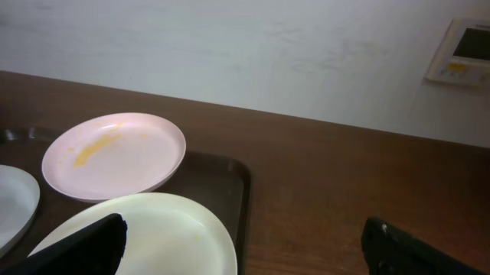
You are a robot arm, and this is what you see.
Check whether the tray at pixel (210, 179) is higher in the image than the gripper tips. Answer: Yes.
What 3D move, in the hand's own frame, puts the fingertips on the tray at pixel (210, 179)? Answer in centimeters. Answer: 5.0 cm left, 14.2 cm down and 23.9 cm forward.
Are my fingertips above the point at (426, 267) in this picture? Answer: Yes.
